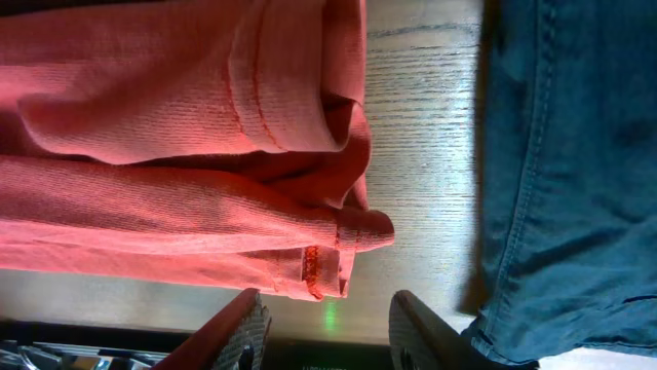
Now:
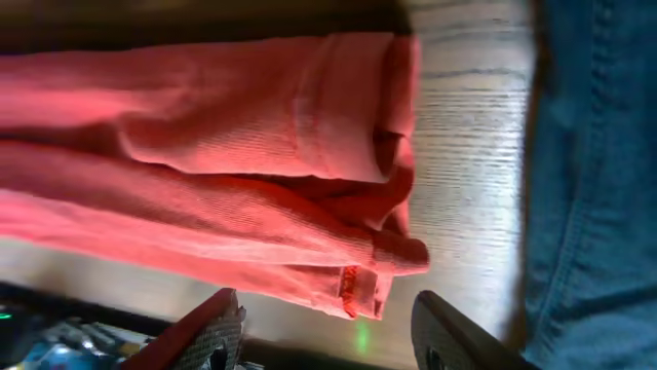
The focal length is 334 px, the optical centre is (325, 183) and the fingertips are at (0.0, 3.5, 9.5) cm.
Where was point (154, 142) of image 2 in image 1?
[68, 129]
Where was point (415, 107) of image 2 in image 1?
[363, 71]
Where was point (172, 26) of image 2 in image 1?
out of view
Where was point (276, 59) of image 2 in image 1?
[203, 18]
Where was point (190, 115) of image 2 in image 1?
[108, 92]
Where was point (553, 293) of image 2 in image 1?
[509, 250]
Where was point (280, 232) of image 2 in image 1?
[236, 222]
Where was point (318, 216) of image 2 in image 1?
[274, 202]
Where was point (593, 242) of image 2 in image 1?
[545, 196]
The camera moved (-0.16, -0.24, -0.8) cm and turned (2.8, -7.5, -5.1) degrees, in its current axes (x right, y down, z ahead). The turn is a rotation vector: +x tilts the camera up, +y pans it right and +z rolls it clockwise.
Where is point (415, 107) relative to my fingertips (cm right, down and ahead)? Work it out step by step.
In image 1: (363, 71)
Lens distortion: small
With the camera's turn undone = (363, 71) rotated by (-2.8, 7.5, 5.1) degrees = (417, 92)
Disparity in y = 92 - 107 = -15 px
Pixels from centre = 92 - 183 = -91 px
Depth = (focal length × move down - pixels from centre × move ahead) / disparity = (334 × (-0.24) - (-91) × (-0.8)) / (-15) = (-80.16 - 72.8) / (-15) = -152.96 / (-15) = 10.2 cm
Right of the camera = (x - centre x) × depth / focal length = (415 - 325) × 10.2 / 334 = 2.7 cm
Down from the camera = (y - centre y) × depth / focal length = (107 - 183) × 10.2 / 334 = -2.3 cm
From the fingertips = (right, down, depth) - fingertips = (2.7, -2.3, 10.2) - (0.0, 3.5, 9.5) = (2.7, -5.8, 0.7) cm
Between the fingers? no
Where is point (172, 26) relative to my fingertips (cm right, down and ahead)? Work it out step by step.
In image 1: out of view, so can't triangulate
Depth by eye ≈ 10.4 cm
Right of the camera = (x - centre x) × depth / focal length = (172 - 325) × 10.4 / 334 = -4.8 cm
Down from the camera = (y - centre y) × depth / focal length = (26 - 183) × 10.4 / 334 = -4.9 cm
From the fingertips = (right, down, depth) - fingertips = (-4.8, -4.9, 10.4) - (0.0, 3.5, 9.5) = (-4.8, -8.4, 0.9) cm
Between the fingers? no
